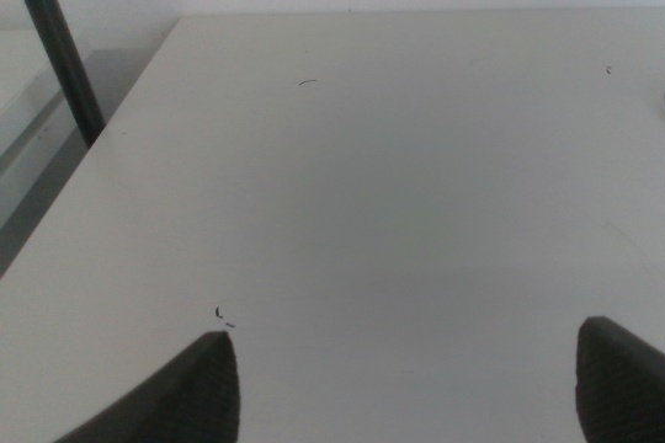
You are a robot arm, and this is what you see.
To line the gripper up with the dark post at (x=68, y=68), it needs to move 8.8 in to the left.
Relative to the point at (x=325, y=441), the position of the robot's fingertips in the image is higher.
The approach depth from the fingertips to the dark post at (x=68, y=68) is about 11.6 in.
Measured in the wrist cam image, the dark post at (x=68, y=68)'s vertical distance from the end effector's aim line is 1.1 in up.
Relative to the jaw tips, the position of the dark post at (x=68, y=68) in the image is higher.
